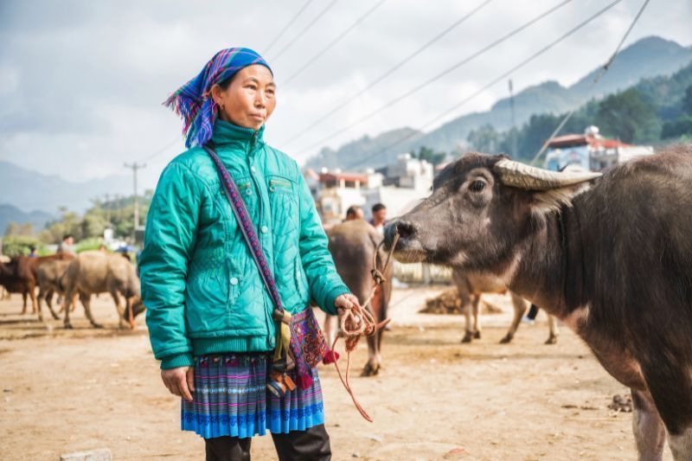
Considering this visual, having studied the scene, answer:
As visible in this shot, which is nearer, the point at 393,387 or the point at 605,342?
the point at 605,342

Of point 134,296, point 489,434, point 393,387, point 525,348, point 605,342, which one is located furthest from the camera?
point 134,296

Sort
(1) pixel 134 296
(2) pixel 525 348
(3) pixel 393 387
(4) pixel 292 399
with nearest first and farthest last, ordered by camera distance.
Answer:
1. (4) pixel 292 399
2. (3) pixel 393 387
3. (2) pixel 525 348
4. (1) pixel 134 296

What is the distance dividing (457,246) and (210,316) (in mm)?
1446

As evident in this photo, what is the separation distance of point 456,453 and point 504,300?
12941mm

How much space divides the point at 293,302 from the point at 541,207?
1476mm

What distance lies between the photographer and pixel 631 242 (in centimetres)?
271

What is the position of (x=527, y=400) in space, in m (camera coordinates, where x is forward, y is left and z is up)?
(5.79, -1.79, -1.67)

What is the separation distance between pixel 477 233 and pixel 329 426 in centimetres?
267

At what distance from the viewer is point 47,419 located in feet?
18.3

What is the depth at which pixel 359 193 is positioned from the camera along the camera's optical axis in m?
57.6

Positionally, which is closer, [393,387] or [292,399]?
[292,399]

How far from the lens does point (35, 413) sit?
19.2ft

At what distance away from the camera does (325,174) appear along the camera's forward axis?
219 ft

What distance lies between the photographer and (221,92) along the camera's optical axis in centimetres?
250

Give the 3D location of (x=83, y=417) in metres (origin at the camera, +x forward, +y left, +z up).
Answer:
(5.66, 2.53, -1.80)

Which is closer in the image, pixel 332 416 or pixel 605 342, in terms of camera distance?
pixel 605 342

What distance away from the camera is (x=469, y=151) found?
10.9ft

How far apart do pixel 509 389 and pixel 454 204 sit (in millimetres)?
3773

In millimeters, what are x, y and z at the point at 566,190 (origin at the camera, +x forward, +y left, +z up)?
(3066, -1151, 208)

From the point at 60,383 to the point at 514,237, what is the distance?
6.40 meters

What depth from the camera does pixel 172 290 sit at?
2.25 meters

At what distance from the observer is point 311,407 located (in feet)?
8.11
